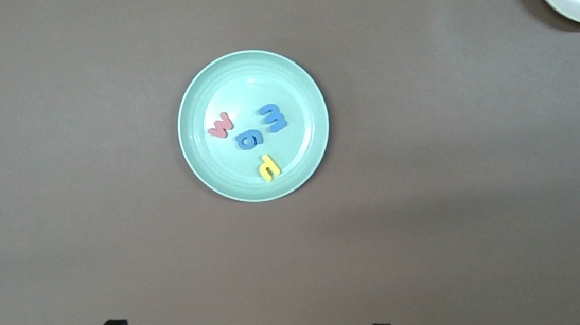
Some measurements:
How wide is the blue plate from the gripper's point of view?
About 199 millimetres.

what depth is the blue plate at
About 562 millimetres.

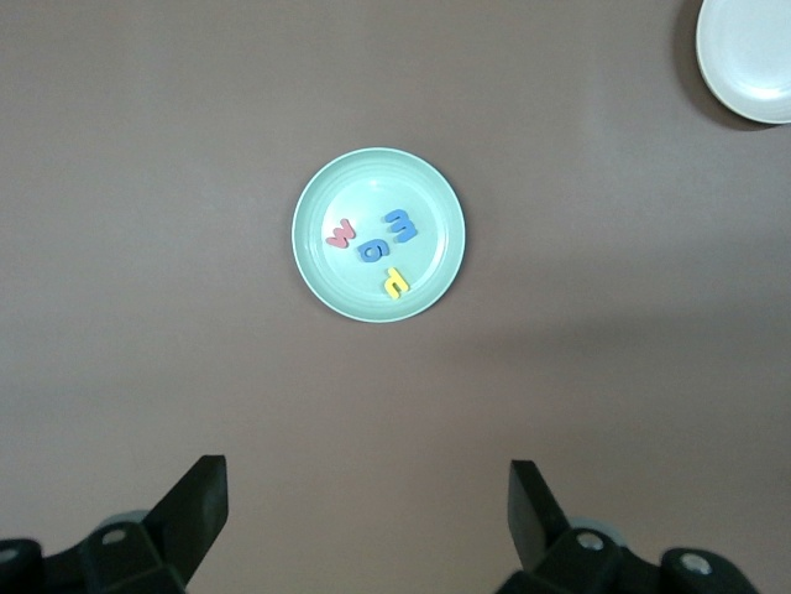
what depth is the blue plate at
About 572 millimetres.

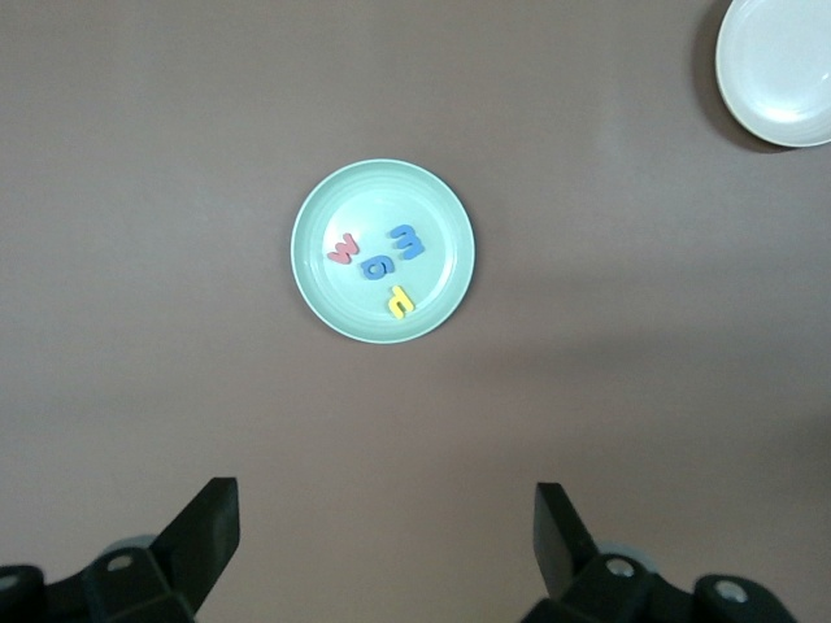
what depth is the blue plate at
About 566 millimetres.

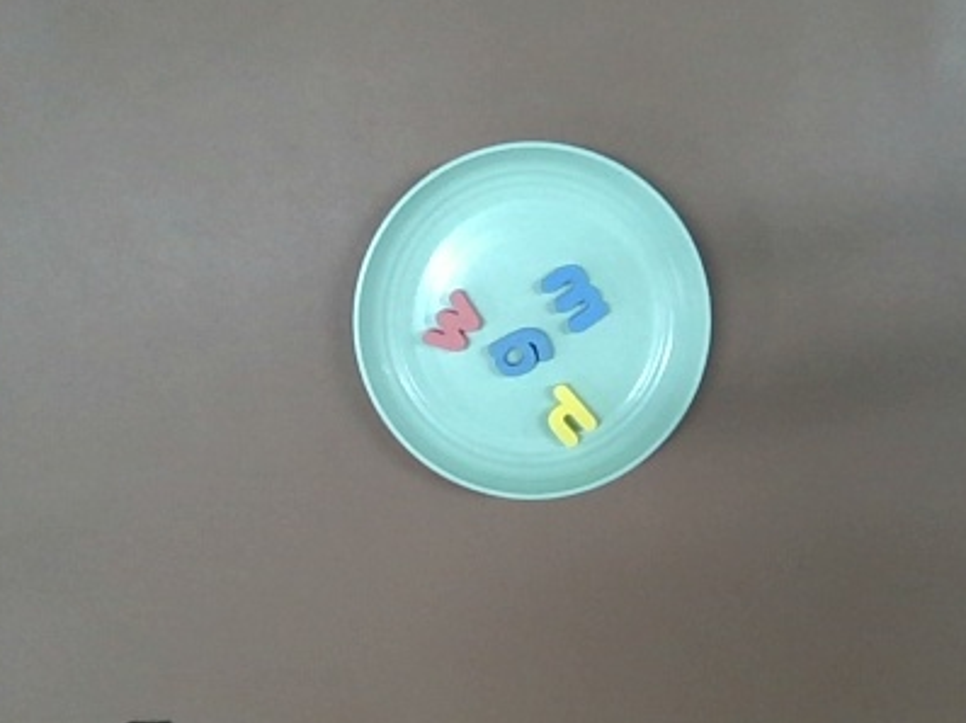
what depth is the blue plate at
About 543 millimetres.

